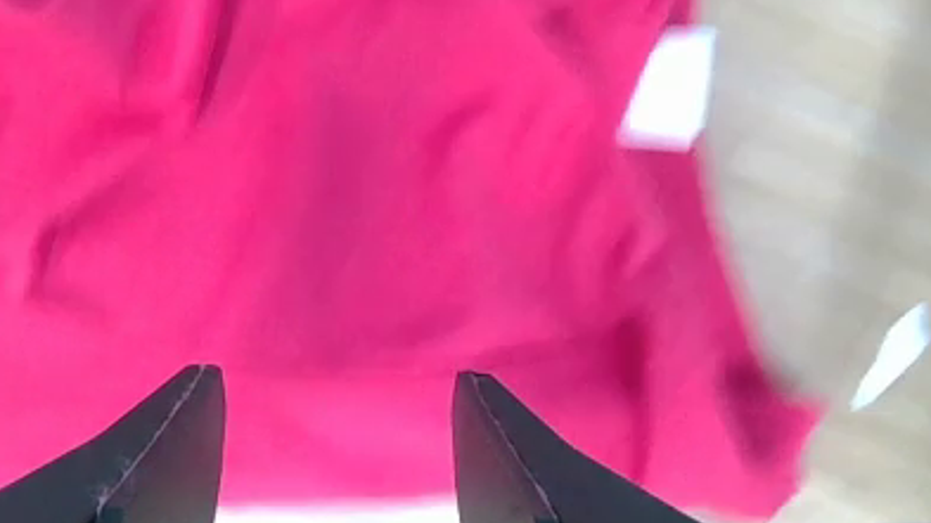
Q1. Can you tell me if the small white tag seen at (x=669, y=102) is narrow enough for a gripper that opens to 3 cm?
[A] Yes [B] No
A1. [A] Yes

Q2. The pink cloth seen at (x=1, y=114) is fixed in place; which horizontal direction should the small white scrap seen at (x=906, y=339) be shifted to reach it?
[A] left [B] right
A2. [A] left

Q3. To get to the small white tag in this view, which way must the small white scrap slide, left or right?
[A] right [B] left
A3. [B] left

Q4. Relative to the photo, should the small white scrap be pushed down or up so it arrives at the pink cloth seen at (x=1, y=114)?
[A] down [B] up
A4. [B] up

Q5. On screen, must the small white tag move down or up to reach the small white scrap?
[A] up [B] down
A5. [B] down

